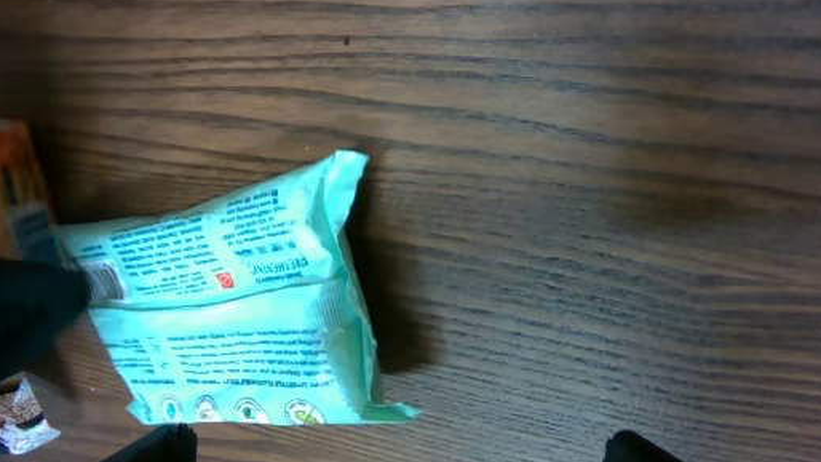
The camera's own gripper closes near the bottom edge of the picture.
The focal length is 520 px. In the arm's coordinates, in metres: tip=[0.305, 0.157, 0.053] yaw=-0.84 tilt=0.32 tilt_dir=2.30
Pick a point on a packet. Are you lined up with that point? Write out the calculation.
Packet: at (230, 317)
Spot straight below the gripper: (471, 302)
Offset right in the image ≈ -0.066 m
Offset up in the image ≈ -0.004 m
Image right, in the arm's axes = (cos(yaw), sin(yaw)) = (cos(-0.84), sin(-0.84)) = (0.667, -0.745)
Image up, in the arm's axes = (-sin(yaw), cos(yaw)) = (0.745, 0.667)
Move = offset right * image right + offset up * image up = -0.066 * (0.667, -0.745) + (-0.004) * (0.745, 0.667) = (-0.047, 0.047) m
Target = tip + move = (0.305, 0.157) + (-0.047, 0.047) = (0.258, 0.204) m
Distance to move = sqrt((-0.047)^2 + 0.047^2) = 0.066 m
Lined up (within 0.02 m)? 0.066 >= 0.02, so no
